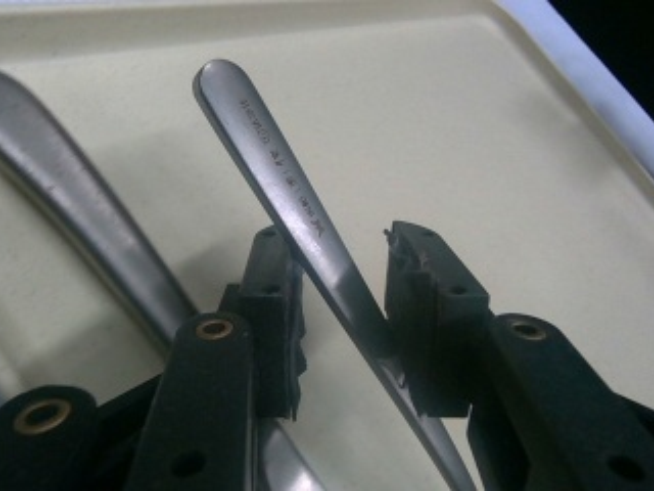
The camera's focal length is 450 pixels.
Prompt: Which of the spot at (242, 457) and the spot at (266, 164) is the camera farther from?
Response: spot at (266, 164)

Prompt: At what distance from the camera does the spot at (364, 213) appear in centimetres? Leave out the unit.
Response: 15.4

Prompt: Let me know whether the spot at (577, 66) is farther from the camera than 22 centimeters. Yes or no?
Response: Yes.

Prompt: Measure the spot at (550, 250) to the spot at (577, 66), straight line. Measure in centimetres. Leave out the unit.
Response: 29.6

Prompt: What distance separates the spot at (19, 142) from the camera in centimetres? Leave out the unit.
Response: 9.4

